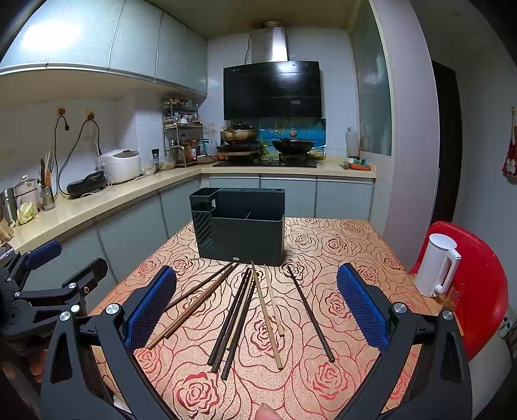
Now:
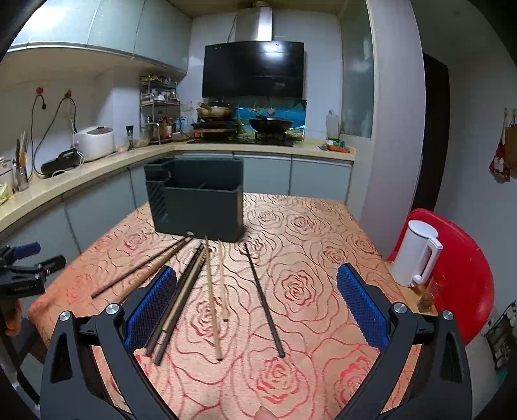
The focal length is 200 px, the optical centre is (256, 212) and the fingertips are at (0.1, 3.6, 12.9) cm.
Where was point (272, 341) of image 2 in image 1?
[323, 349]
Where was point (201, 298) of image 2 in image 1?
[257, 318]
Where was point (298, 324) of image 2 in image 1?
[342, 334]
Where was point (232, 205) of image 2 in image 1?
[277, 233]
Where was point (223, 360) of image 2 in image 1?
[283, 369]
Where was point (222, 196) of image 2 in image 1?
[268, 225]
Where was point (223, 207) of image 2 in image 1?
[269, 235]
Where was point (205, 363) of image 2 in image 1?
[268, 373]
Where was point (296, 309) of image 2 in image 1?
[340, 322]
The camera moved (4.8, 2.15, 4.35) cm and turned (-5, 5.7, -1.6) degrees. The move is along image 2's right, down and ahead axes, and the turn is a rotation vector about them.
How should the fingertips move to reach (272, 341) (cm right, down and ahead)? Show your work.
Match in image 1: (323, 349)
Lens distortion: too large to triangulate
Estimated depth ~ 21.2 cm
Right of the camera ~ 2.0 cm
Down from the camera ~ 16.2 cm
Offset = (right, down, depth) - fingertips = (2.0, 16.2, 21.2) - (0.1, 3.6, 12.9) = (1.9, 12.6, 8.3) cm
Between the fingers? no
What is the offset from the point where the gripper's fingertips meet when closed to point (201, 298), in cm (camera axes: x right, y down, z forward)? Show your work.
Match in image 1: (257, 318)
Lens distortion: too large to triangulate
Estimated depth ~ 27.2 cm
Right of the camera ~ -8.3 cm
Down from the camera ~ 13.0 cm
Offset = (right, down, depth) - fingertips = (-8.3, 13.0, 27.2) - (0.1, 3.6, 12.9) = (-8.4, 9.4, 14.3) cm
Between the fingers? no
